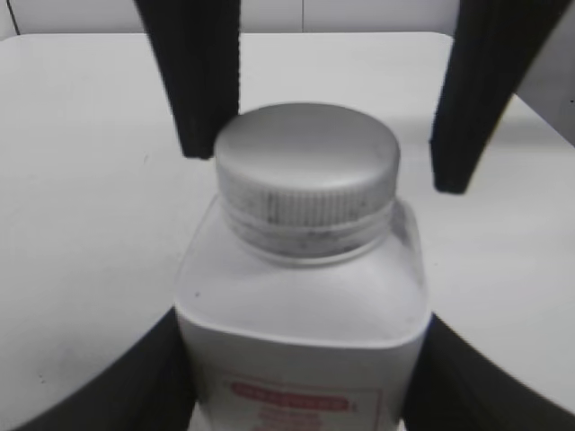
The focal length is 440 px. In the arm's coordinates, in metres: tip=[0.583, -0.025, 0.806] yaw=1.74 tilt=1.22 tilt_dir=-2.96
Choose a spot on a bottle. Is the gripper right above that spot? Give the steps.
Bottle: at (300, 305)
Going straight down, the gripper lands at: (299, 413)
Offset right in the picture ≈ 0.000 m
Offset up in the picture ≈ -0.017 m (as if seen from straight overhead; perspective puts the point's pixel above the landing spot)
Picture right, in the arm's axes = (cos(yaw), sin(yaw)) = (cos(1.74), sin(1.74)) = (-0.168, 0.986)
Picture up, in the arm's axes = (-sin(yaw), cos(yaw)) = (-0.986, -0.168)
Move = offset right × picture right + offset up × picture up = 0.000 × (-0.168, 0.986) + (-0.017) × (-0.986, -0.168) = (0.017, 0.003) m
New position = tip + move = (0.583, -0.025) + (0.017, 0.003) = (0.600, -0.022) m
Length of the move = √(0.017² + 0.003²) = 0.017 m
Lined up (within 0.02 m)? 0.017 < 0.02, so yes
